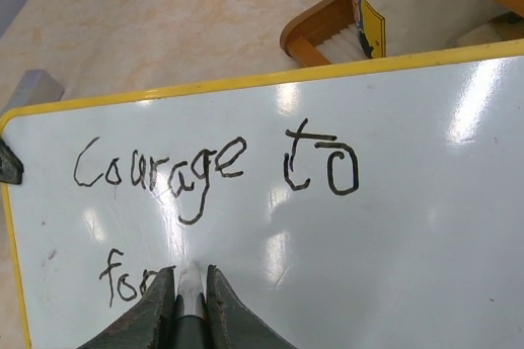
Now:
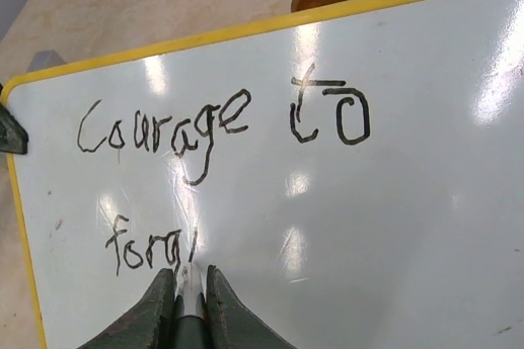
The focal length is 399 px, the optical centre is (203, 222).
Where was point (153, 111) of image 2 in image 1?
[150, 152]
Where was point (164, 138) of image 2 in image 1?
[161, 177]
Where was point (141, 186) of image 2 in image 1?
[137, 222]
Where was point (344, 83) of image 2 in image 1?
[335, 138]
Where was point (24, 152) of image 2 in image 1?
[19, 182]
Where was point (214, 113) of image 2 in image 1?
[210, 158]
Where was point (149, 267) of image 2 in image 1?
hidden
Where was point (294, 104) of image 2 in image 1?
[288, 154]
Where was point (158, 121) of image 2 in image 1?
[155, 162]
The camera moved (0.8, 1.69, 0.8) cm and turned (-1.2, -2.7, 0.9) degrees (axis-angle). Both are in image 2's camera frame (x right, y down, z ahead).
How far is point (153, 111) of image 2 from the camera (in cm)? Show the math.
In image 1: (150, 152)
Lens distortion: small
Without the rotation = (150, 152) rotated by (1.2, 2.7, -0.9) degrees = (168, 144)
Disparity in y = 144 - 111 = 33 px
Pixels from centre = 144 - 222 = -78 px
Depth = (focal length × move down - pixels from centre × move ahead) / disparity = (399 × 1.69 - (-78) × 0.8) / 33 = (674.31 - (-62.4)) / 33 = 736.71 / 33 = 22.3 cm
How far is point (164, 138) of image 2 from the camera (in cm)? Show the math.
In image 1: (161, 177)
Lens distortion: small
Without the rotation = (161, 177) rotated by (1.2, 2.7, -0.9) degrees = (179, 169)
Disparity in y = 169 - 138 = 31 px
Pixels from centre = 169 - 222 = -53 px
Depth = (focal length × move down - pixels from centre × move ahead) / disparity = (399 × 1.69 - (-53) × 0.8) / 31 = (674.31 - (-42.4)) / 31 = 716.71 / 31 = 23.1 cm
